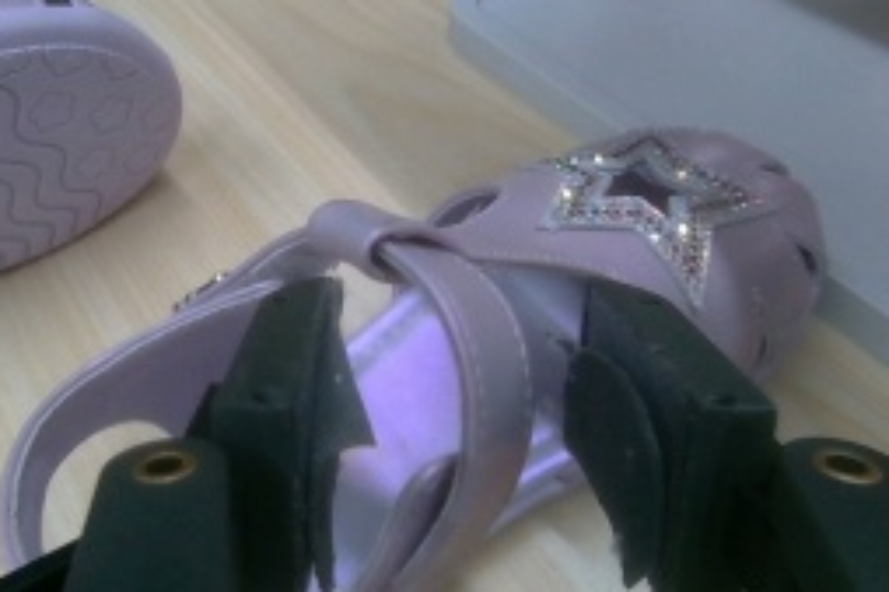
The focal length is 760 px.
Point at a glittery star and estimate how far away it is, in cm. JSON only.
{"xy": [631, 190], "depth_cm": 14.6}
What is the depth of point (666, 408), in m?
0.076
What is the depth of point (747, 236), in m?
0.145
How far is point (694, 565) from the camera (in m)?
0.074
